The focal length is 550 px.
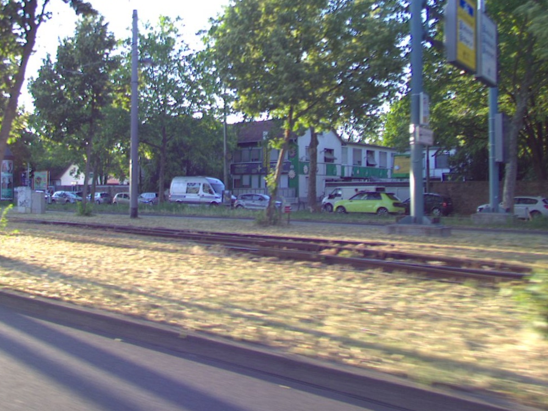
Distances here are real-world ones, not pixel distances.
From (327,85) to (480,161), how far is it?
28.8 meters

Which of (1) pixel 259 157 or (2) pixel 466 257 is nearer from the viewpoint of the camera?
(2) pixel 466 257

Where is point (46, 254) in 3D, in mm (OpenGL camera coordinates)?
(-4466, -960, -10302)

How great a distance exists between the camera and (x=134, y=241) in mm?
13077

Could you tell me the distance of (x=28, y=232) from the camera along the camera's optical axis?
15473 mm

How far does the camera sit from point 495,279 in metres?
8.73

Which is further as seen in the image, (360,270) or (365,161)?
(365,161)

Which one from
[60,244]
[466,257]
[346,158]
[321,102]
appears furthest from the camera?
[346,158]

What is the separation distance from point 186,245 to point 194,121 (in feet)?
96.1

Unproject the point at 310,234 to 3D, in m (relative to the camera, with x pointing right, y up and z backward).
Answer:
(1.01, -0.82, -16.32)

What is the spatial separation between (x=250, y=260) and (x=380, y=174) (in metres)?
67.6

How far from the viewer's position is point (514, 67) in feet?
91.0

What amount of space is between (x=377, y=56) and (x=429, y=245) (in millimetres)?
6650

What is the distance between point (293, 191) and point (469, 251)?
45430 millimetres

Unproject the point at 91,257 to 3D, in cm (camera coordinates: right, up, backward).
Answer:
(-341, -96, -993)

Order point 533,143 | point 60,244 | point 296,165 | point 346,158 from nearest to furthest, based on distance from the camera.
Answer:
point 60,244, point 533,143, point 296,165, point 346,158

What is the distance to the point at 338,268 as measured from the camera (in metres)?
10.1

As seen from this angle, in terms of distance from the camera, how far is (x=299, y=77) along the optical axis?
16700 mm

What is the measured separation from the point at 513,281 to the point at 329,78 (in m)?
11.4

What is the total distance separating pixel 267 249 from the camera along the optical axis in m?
11.5

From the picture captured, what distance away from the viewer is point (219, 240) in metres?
14.2

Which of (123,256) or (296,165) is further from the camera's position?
(296,165)

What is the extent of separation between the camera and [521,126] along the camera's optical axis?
2870 centimetres
